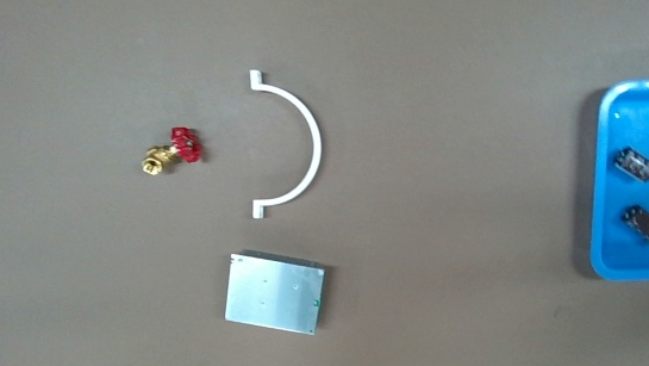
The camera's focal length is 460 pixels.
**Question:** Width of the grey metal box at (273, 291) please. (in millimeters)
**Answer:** 130mm

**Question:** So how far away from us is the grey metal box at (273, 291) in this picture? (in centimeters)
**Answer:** 64.7cm

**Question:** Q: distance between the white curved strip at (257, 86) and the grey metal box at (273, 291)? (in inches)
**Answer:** 11.0in

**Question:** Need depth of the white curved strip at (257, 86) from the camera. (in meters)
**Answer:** 0.615m

